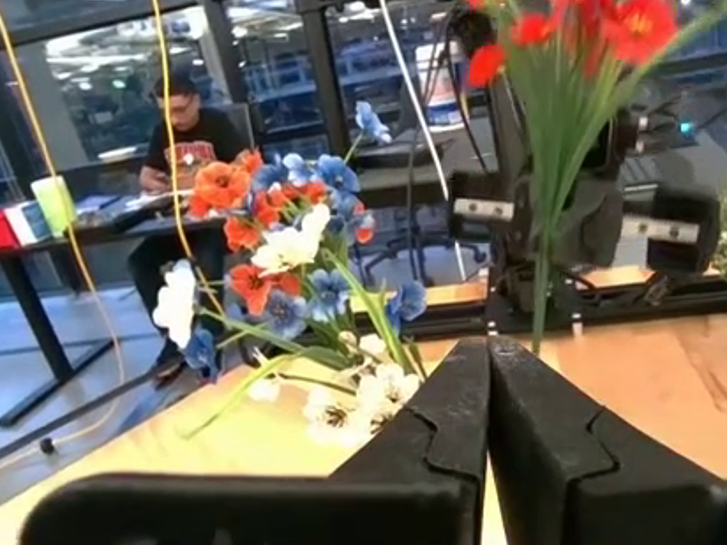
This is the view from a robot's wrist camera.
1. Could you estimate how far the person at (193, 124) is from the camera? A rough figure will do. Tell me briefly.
About 2.8 m.
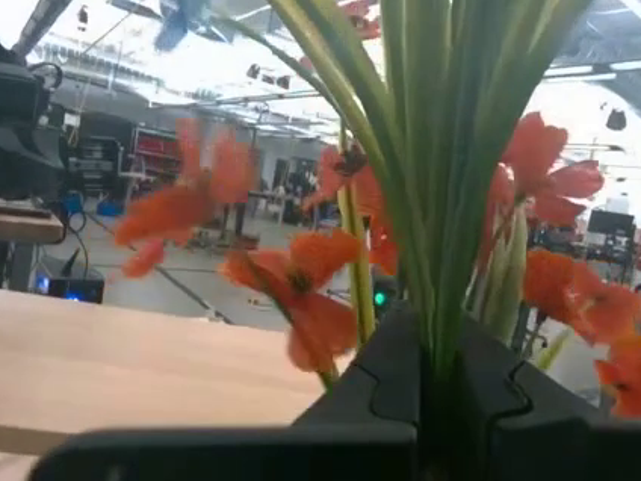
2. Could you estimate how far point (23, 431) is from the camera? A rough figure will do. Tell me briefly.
About 0.2 m.
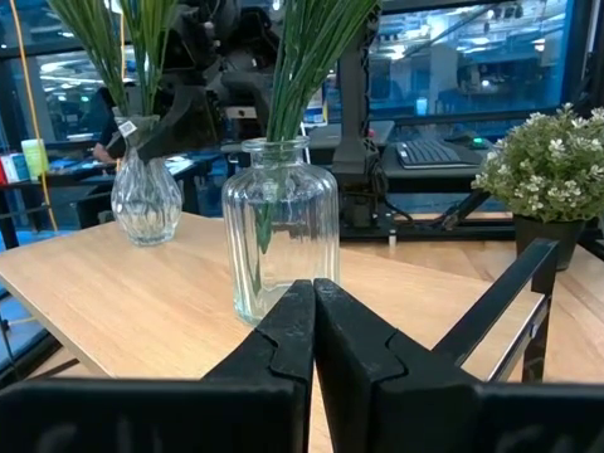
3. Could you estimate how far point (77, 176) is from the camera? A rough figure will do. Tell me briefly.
About 2.0 m.
